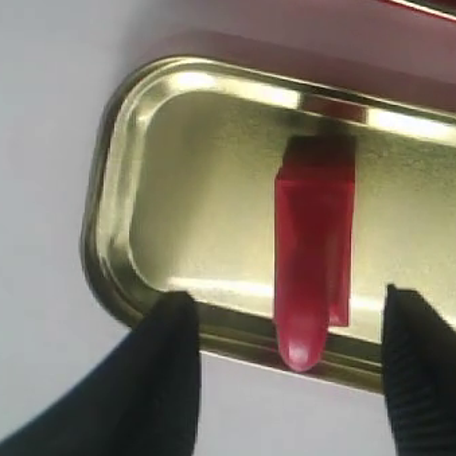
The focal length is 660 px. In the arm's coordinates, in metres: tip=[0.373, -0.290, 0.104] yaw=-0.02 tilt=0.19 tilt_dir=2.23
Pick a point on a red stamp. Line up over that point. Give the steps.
Red stamp: at (316, 223)
Spot straight below the gripper: (308, 252)
Gap right in the image ≈ 0.002 m
Gap up in the image ≈ 0.006 m
Image right, in the arm's axes = (cos(yaw), sin(yaw)) = (cos(-0.02), sin(-0.02)) = (1.000, -0.020)
Image up, in the arm's axes = (-sin(yaw), cos(yaw)) = (0.020, 1.000)
Move = gap right × image right + gap up × image up = 0.002 × (1.000, -0.020) + 0.006 × (0.020, 1.000) = (0.002, 0.006) m
New position = tip + move = (0.373, -0.290) + (0.002, 0.006) = (0.375, -0.284) m
Length of the move = √(0.002² + 0.006²) = 0.006 m
Lined up already (within 0.02 m)? 0.006 < 0.02, so yes
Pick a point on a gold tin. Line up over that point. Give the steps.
Gold tin: at (105, 209)
Spot straight below the gripper: (308, 252)
Gap right in the image ≈ -0.061 m
Gap up in the image ≈ 0.002 m
Image right, in the arm's axes = (cos(yaw), sin(yaw)) = (cos(-0.02), sin(-0.02)) = (1.000, -0.020)
Image up, in the arm's axes = (-sin(yaw), cos(yaw)) = (0.020, 1.000)
Move = gap right × image right + gap up × image up = -0.061 × (1.000, -0.020) + 0.002 × (0.020, 1.000) = (-0.061, 0.003) m
New position = tip + move = (0.373, -0.290) + (-0.061, 0.003) = (0.312, -0.287) m
Length of the move = √((-0.061)² + 0.003²) = 0.061 m
Lined up already (within 0.02 m)? 0.061 ≥ 0.02, so no
